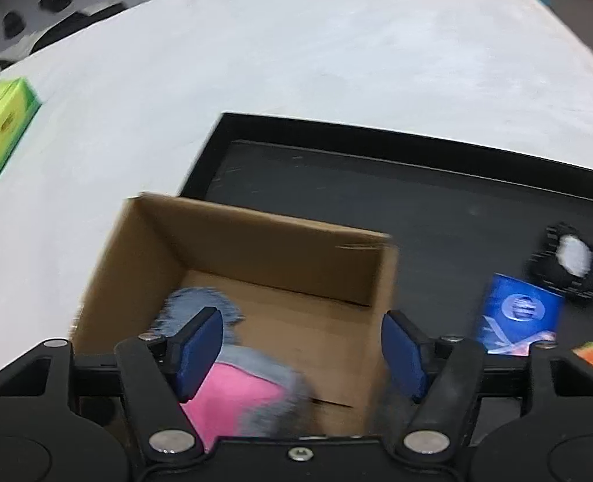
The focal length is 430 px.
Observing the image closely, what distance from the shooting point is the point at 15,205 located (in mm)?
419

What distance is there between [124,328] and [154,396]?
203 mm

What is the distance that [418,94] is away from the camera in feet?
1.300

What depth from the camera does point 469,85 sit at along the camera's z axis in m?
0.392

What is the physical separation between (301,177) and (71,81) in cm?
39.1

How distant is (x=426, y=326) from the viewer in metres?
0.286

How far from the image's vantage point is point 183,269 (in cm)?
31.3

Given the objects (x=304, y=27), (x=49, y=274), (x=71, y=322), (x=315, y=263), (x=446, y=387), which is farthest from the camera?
(x=304, y=27)

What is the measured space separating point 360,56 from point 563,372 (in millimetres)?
425

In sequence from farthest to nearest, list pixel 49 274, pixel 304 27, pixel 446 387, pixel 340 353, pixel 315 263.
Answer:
pixel 304 27 → pixel 49 274 → pixel 340 353 → pixel 315 263 → pixel 446 387

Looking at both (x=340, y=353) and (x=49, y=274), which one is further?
(x=49, y=274)

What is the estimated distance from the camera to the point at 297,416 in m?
0.212

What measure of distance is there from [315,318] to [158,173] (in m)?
0.214

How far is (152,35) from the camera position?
527mm

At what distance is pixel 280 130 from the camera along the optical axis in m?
0.362

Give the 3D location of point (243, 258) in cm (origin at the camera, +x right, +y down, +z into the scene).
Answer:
(-3.4, 1.1, 27.6)

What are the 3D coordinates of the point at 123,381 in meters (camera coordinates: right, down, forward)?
(-0.033, 0.028, 0.076)

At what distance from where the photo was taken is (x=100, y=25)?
0.577 metres

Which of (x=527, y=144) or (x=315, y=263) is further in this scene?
(x=527, y=144)

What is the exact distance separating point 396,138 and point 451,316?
14.3cm

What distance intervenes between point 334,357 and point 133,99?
1.230ft

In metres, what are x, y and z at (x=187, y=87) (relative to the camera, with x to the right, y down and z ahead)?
(-0.124, -0.172, 0.456)

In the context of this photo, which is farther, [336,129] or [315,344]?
[336,129]
